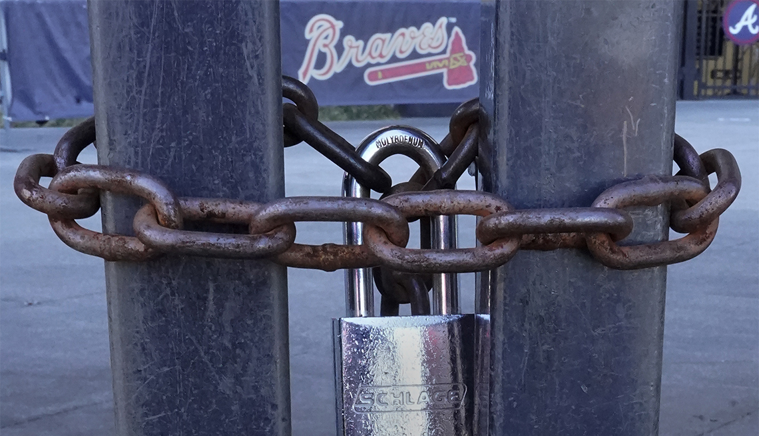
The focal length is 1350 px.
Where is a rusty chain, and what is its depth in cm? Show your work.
Position in the image: (375, 216)
Edge pixels: (19, 194), (715, 216)
Apparent span = sqrt((715 - 19)^2 + (216 - 194)^2) = 696 px
Actual span: about 20.8 cm
Depth = focal length * actual span / apparent span = 1350 * 20.8 / 696 = 40.3 cm
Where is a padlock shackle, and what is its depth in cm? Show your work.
Position in the image: (439, 224)
Edge pixels: (373, 315), (399, 126)
Apparent span = sqrt((399 - 373)^2 + (315 - 126)^2) = 191 px
Actual span: about 7.2 cm
Depth = focal length * actual span / apparent span = 1350 * 7.2 / 191 = 50.9 cm
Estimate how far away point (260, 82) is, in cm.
40.0
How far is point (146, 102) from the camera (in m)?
0.400
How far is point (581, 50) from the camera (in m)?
0.399
